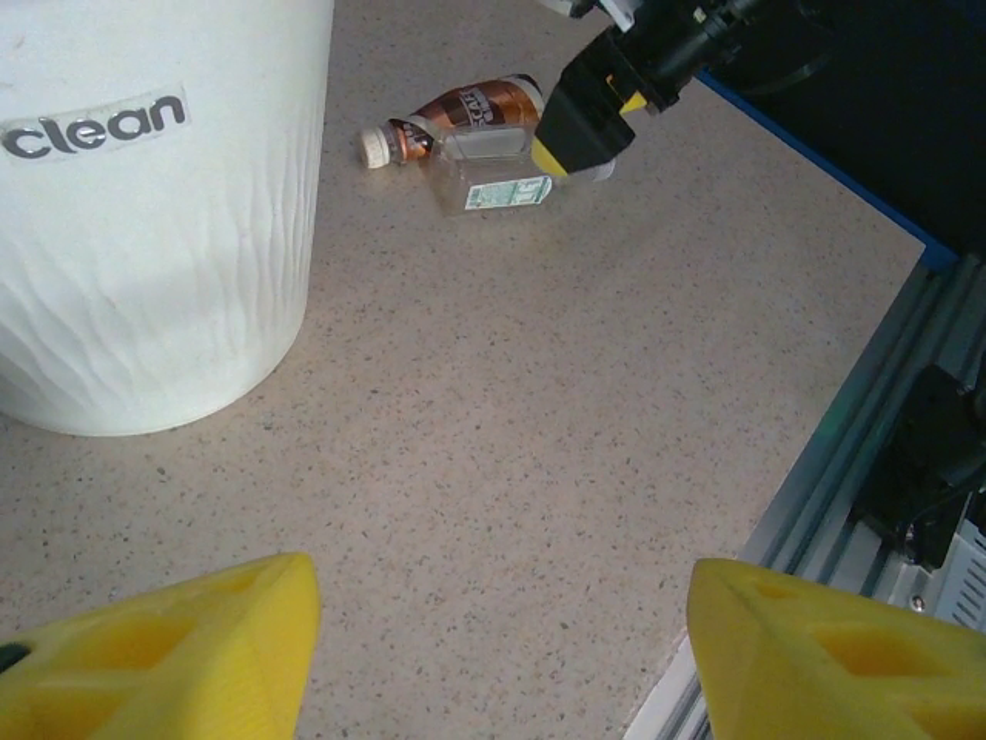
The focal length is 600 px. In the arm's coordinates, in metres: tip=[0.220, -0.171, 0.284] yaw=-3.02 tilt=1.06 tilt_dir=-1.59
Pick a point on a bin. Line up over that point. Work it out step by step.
Bin: at (154, 232)
Spot straight below the gripper: (374, 704)
Error right in the picture ≈ -0.112 m
Error up in the picture ≈ 0.144 m
Picture right, in the arm's axes = (cos(yaw), sin(yaw)) = (cos(-3.02), sin(-3.02)) = (-0.993, -0.121)
Picture up, in the arm's axes = (-sin(yaw), cos(yaw)) = (0.121, -0.993)
Move = error right × picture right + error up × picture up = -0.112 × (-0.993, -0.121) + 0.144 × (0.121, -0.993) = (0.129, -0.129) m
Target = tip + move = (0.220, -0.171) + (0.129, -0.129) = (0.349, -0.300) m
Length of the move = √(0.129² + (-0.129)²) = 0.182 m
Lined up before the move (within 0.02 m)? 0.182 ≥ 0.02, so no
